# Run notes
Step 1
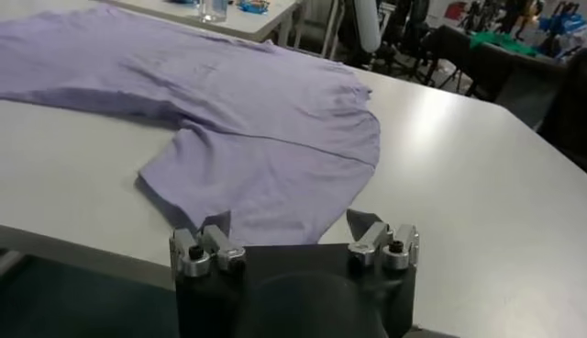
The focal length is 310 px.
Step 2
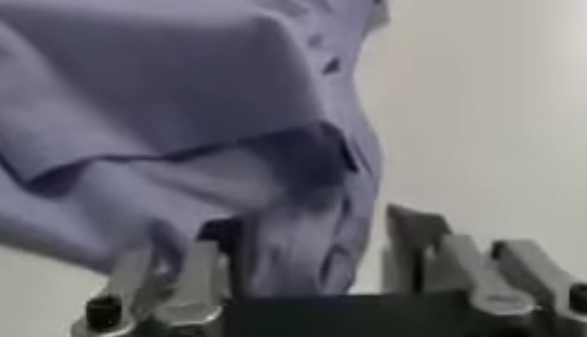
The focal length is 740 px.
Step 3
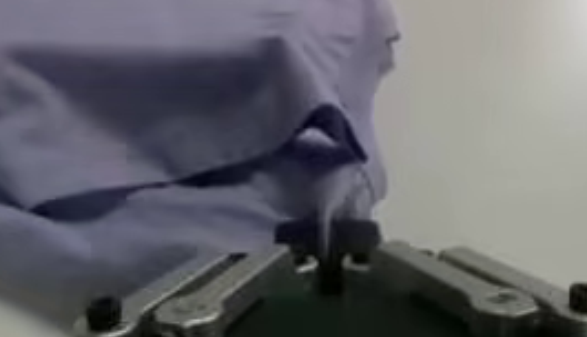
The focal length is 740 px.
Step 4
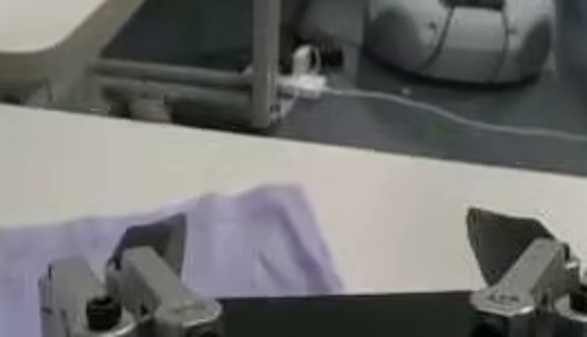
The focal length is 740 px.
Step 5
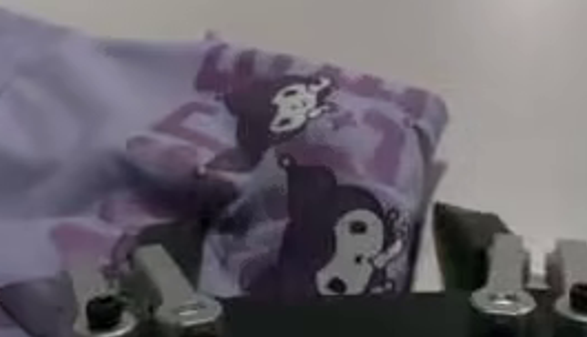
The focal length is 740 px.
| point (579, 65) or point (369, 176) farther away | Point (579, 65) |
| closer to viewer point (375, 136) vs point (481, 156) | Point (375, 136) |
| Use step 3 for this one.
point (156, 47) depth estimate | 30 cm |
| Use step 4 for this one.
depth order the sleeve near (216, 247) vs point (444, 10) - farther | Point (444, 10) |
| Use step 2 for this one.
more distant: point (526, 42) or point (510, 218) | Point (526, 42) |
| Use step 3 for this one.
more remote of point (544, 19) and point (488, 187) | Point (544, 19) |
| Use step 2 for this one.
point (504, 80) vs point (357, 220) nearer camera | Point (357, 220) |
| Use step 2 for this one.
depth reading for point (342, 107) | 28 cm |
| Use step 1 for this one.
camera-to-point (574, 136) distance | 96 cm |
